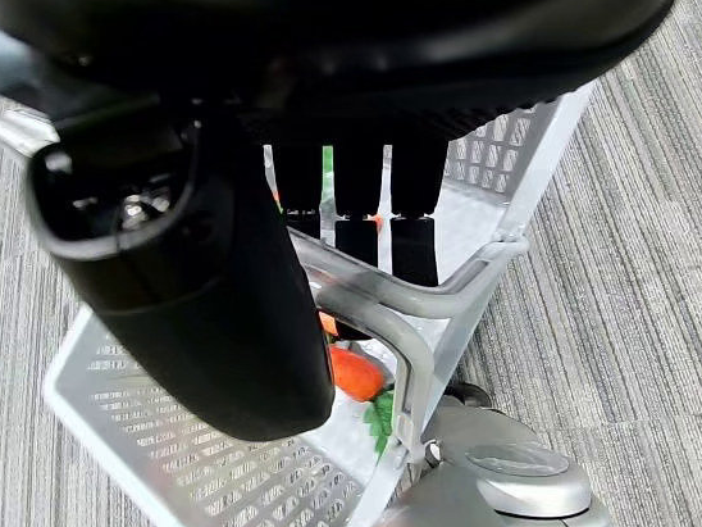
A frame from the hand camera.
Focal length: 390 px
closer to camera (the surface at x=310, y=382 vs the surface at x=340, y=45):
the surface at x=340, y=45
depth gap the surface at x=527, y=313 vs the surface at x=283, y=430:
502 millimeters
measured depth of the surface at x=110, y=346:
321 millimeters
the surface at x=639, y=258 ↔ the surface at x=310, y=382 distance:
647 millimeters
